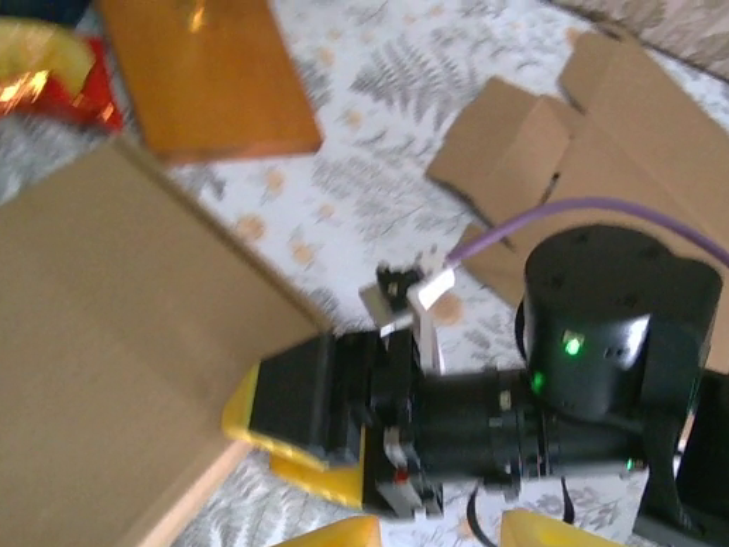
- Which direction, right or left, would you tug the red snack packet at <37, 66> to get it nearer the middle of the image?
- right
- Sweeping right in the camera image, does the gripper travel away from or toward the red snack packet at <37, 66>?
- away from
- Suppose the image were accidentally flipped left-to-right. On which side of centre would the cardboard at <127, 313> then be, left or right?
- right
